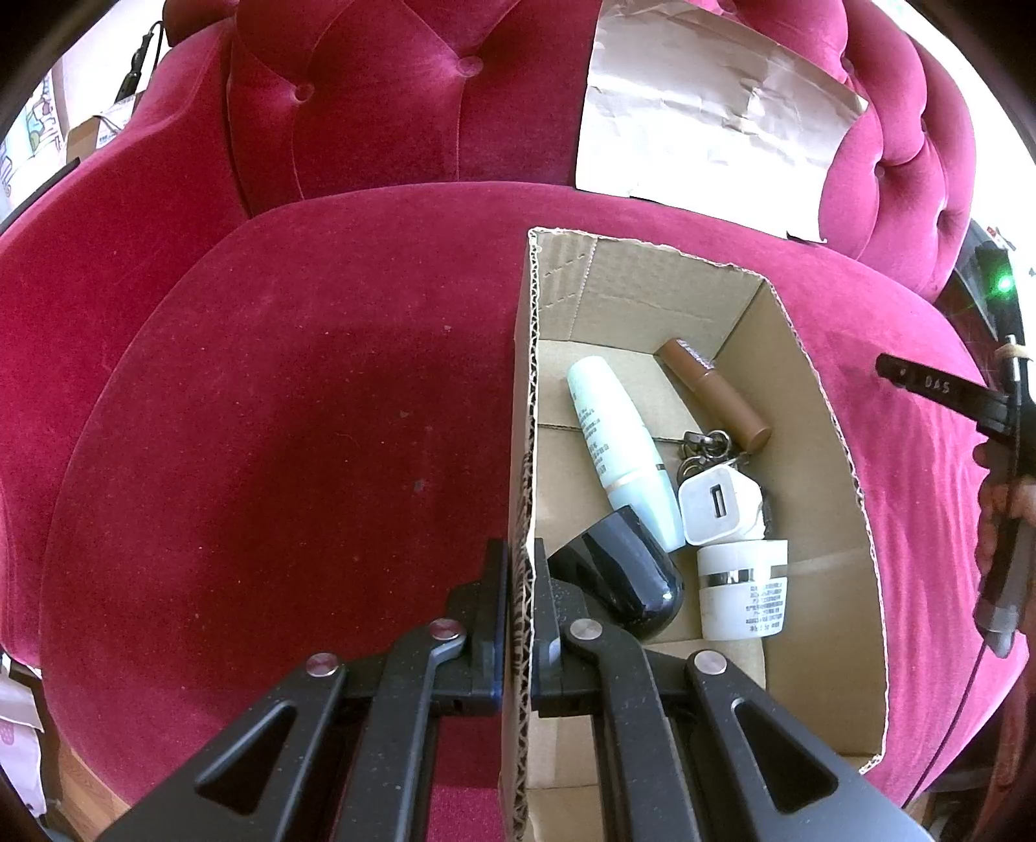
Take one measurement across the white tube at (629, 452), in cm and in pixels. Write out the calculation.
Real span ≈ 2.6 cm
Edge pixels: (595, 467), (654, 443)
Span in the image = √((654 - 595)² + (467 - 443)²) = 64 px
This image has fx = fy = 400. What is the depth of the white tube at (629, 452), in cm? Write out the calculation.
Depth = focal length × real span / span in the image = 400 × 2.6 / 64 = 16.2 cm
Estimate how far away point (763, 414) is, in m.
0.16
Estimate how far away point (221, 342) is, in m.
0.21
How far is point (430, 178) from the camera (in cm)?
34.8
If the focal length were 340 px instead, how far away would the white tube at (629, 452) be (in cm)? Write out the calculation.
Depth = focal length × real span / span in the image = 340 × 2.6 / 64 = 13.8 cm
